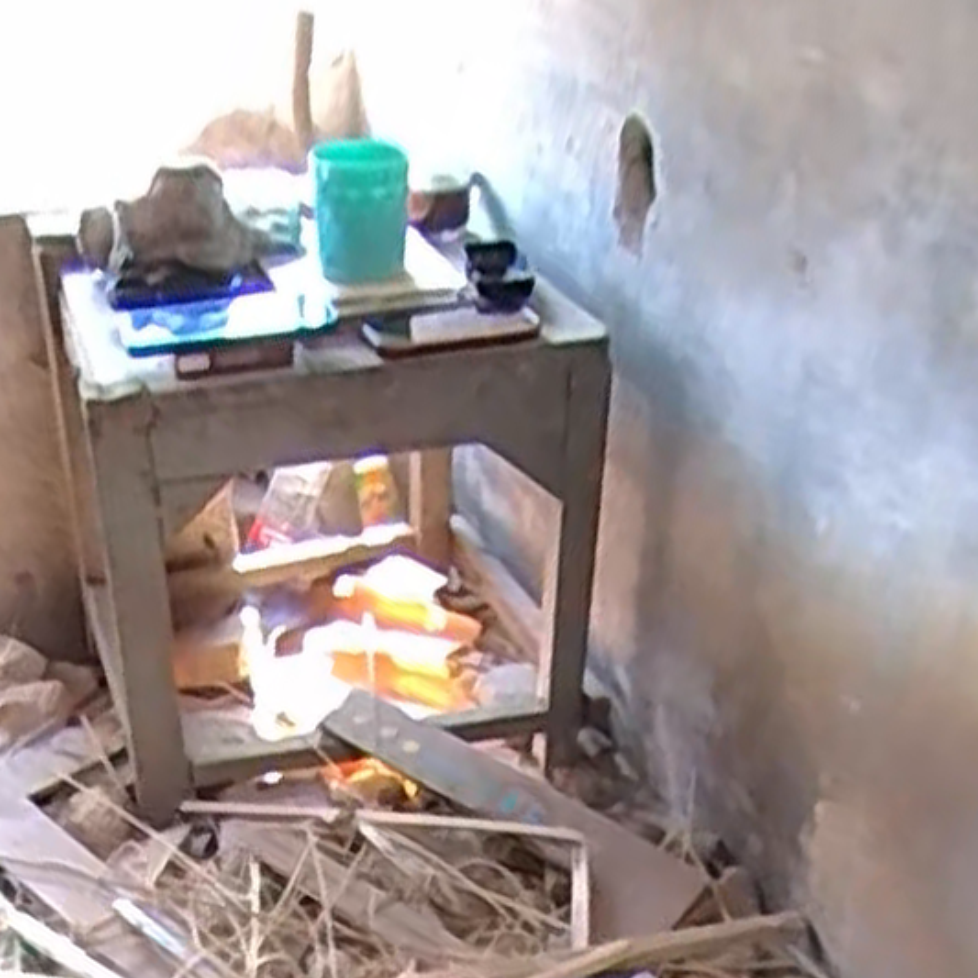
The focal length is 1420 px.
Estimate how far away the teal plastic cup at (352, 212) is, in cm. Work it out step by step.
Opposite edges: (358, 138), (358, 285)
True span ≈ 12.7 cm
Span in pixels = 285 − 138 = 147 px
Distance = focal length × true span / span in pixels = 1420 × 12.7 / 147 = 122.7 cm
